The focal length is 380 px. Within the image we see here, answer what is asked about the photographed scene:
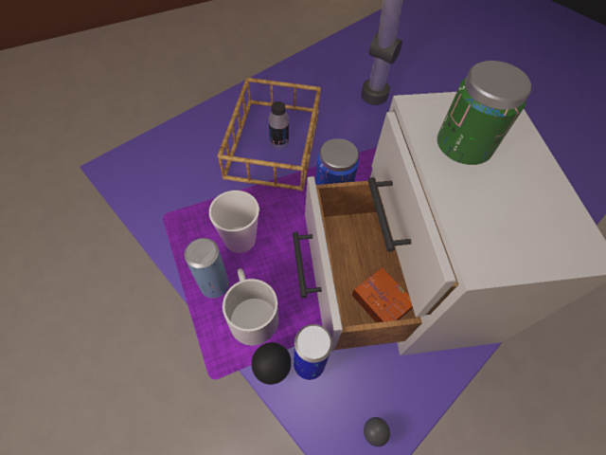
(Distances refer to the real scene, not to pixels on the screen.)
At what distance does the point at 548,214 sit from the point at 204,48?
2495 millimetres

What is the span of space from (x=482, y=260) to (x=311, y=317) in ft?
1.11

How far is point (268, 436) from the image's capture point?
1336mm

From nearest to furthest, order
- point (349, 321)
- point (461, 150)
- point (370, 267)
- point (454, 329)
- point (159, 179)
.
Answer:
point (461, 150) < point (454, 329) < point (349, 321) < point (370, 267) < point (159, 179)

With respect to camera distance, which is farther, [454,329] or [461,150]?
[454,329]

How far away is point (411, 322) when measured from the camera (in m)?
0.57

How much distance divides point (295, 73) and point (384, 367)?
0.78m

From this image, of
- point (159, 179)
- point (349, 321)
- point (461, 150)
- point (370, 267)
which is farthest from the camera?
point (159, 179)

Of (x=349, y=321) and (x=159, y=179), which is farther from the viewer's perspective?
(x=159, y=179)

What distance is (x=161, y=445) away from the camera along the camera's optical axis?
4.297 ft

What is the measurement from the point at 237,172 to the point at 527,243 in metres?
0.59

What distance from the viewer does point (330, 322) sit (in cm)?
56.1

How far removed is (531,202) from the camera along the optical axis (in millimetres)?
476

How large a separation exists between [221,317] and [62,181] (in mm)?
1637

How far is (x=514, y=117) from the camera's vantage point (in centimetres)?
43.5

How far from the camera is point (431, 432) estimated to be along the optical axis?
1359 millimetres

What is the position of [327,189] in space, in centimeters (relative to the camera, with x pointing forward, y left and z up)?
(70.1, -4.4, 7.0)

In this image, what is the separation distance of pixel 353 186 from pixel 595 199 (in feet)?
1.87

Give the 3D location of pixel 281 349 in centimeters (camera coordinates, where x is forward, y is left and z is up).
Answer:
(60.0, 3.3, -19.0)

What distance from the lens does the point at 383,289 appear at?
2.195ft

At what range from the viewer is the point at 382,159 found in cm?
61.7

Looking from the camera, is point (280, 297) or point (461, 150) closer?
point (461, 150)

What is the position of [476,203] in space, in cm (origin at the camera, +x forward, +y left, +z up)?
(47.2, -21.4, 3.0)
